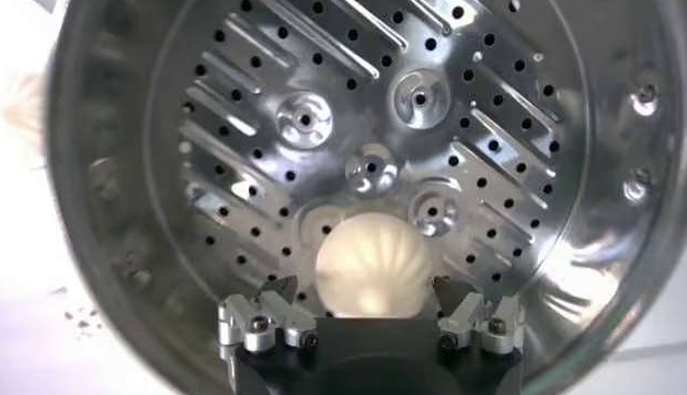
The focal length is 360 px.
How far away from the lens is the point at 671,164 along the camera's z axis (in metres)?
0.169

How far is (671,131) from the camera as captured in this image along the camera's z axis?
0.166m

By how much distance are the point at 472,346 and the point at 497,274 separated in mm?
118

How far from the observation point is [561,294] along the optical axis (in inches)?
8.61

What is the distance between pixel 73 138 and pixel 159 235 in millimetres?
82

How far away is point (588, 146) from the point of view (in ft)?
0.733

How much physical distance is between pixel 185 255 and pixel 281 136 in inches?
4.06

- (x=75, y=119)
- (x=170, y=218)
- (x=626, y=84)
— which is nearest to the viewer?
(x=75, y=119)

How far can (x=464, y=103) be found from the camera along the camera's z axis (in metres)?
0.221

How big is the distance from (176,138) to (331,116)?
3.83 inches

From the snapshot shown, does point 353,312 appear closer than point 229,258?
Yes

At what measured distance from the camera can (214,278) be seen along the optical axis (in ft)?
0.815

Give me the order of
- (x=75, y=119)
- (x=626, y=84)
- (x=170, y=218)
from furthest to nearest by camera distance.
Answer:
(x=170, y=218) > (x=626, y=84) > (x=75, y=119)

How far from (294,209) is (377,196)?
0.183 feet

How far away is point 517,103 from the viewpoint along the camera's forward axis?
0.220m

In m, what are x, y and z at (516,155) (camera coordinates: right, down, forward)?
(0.112, -0.027, 0.229)

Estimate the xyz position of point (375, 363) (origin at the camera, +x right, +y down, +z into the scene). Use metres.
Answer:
(0.012, 0.061, 0.131)

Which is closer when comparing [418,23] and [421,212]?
[418,23]

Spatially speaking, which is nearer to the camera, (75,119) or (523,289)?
(75,119)

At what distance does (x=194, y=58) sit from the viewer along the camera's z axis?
0.695ft

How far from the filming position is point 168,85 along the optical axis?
0.700 feet

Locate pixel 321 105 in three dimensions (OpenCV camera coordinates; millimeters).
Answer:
(-13, -57, 221)

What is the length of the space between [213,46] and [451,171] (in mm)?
164
